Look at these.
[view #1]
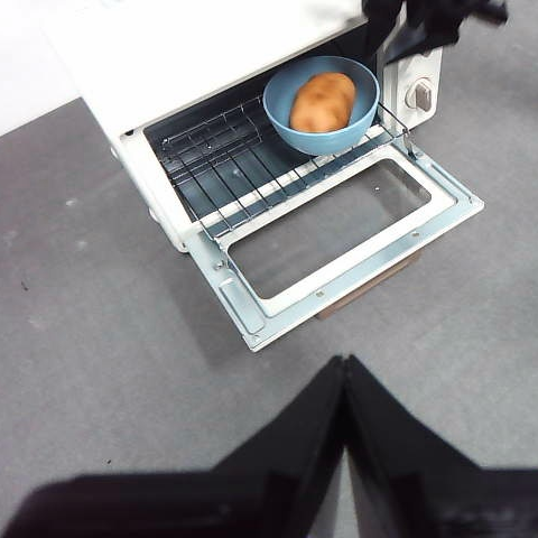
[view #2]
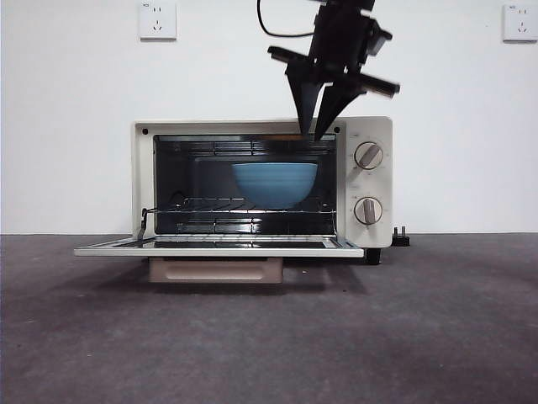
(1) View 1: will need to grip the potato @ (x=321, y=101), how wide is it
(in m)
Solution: ~0.064m.
